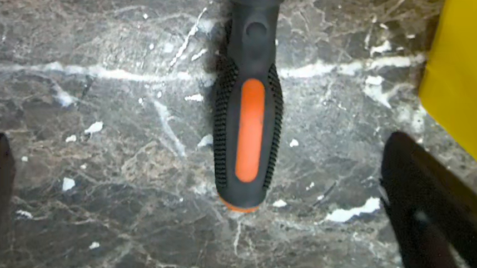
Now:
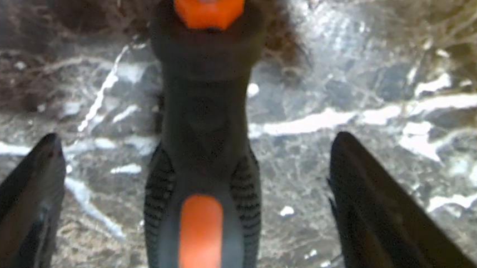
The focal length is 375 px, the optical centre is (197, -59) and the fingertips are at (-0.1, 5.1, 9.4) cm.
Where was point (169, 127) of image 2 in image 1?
[235, 43]
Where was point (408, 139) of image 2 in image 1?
[369, 88]
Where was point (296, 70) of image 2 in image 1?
[299, 31]
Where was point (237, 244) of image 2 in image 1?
[271, 123]
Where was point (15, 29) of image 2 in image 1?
out of view
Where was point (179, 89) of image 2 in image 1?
[243, 17]
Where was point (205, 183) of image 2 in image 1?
[256, 72]
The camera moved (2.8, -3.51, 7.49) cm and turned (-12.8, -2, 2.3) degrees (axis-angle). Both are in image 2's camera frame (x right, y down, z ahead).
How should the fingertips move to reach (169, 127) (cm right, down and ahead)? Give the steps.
Match in image 1: (235, 43)
Lens distortion: small
Corrected for the turn = (235, 43) rotated by (12.8, 2, -2.3) degrees = (249, -45)
Parallax in y = -45 - 127 = -172 px
Pixels from centre = -45 - (-59) = 14 px
Depth = (focal length · move down - pixels from centre · move ahead) / parallax = (375 · (-3.51) - 14 · 7.49) / (-172) = (-1316.25 - 104.86) / (-172) = -1421.11 / (-172) = 8.3 cm
Right of the camera ≈ -0.6 cm
Down from the camera ≈ 3.8 cm
Offset = (right, down, depth) - fingertips = (-0.6, 3.8, 8.3) - (-0.1, 5.1, 9.4) = (-0.5, -1.3, -1.1) cm
Between the fingers? maybe
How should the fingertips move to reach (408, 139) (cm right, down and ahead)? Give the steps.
Match in image 1: (369, 88)
Lens distortion: small
Corrected for the turn = (369, 88) rotated by (12.8, 2, -2.3) degrees = (379, -7)
Parallax in y = -7 - 139 = -146 px
Pixels from centre = -7 - (-59) = 52 px
Depth = (focal length · move down - pixels from centre · move ahead) / parallax = (375 · (-3.51) - 52 · 7.49) / (-146) = (-1316.25 - 389.48) / (-146) = -1705.73 / (-146) = 11.7 cm
Right of the camera ≈ 6.6 cm
Down from the camera ≈ 5.8 cm
Offset = (right, down, depth) - fingertips = (6.6, 5.8, 11.7) - (-0.1, 5.1, 9.4) = (6.7, 0.7, 2.3) cm
Between the fingers? no
